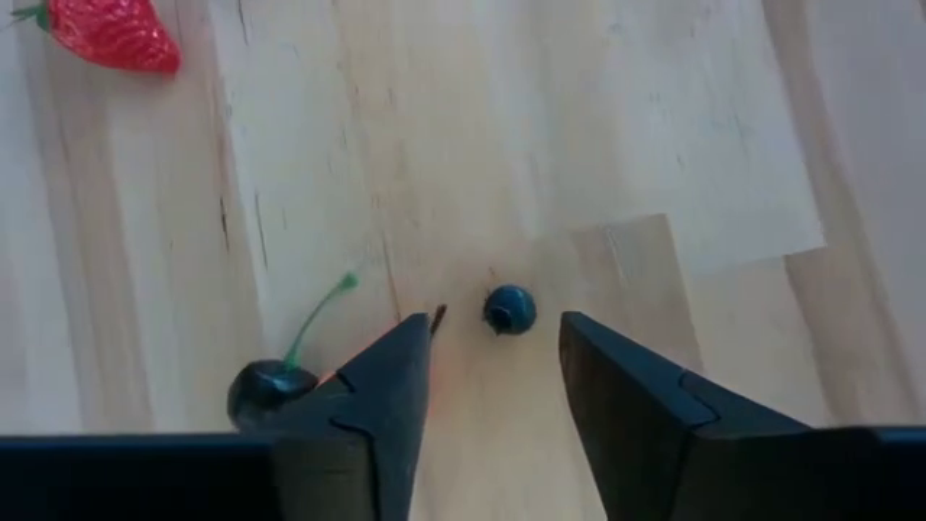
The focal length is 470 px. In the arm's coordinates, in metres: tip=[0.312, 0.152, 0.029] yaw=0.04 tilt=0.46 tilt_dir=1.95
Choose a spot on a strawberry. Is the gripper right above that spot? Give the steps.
Strawberry: pixel (110, 31)
Where the gripper would land: (513, 330)
Gap right in the picture ≈ -0.120 m
Gap up in the picture ≈ 0.091 m
Picture right, in the arm's axes = (cos(yaw), sin(yaw)) = (cos(0.04), sin(0.04)) = (0.999, 0.040)
Picture up, in the arm's axes = (-sin(yaw), cos(yaw)) = (-0.040, 0.999)
Move = gap right * picture right + gap up * picture up = -0.120 * (0.999, 0.040) + 0.091 * (-0.040, 0.999) = (-0.124, 0.086) m
Target = tip + move = (0.312, 0.152) + (-0.124, 0.086) = (0.188, 0.238) m
Distance to move = sqrt((-0.124)^2 + 0.086^2) = 0.151 m
Lined up (within 0.02 m)? 0.151 >= 0.02, so no
